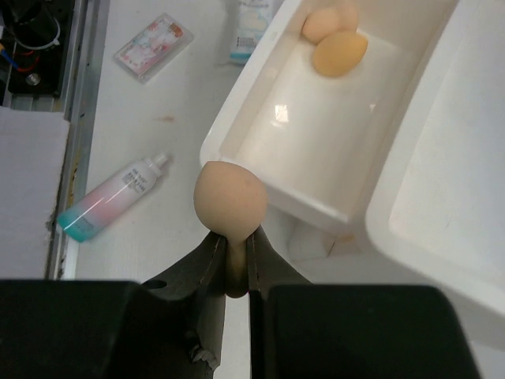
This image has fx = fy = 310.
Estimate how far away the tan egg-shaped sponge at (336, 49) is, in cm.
31.0
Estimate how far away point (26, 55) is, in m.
0.465
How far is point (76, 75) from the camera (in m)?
0.480
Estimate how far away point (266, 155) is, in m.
0.297
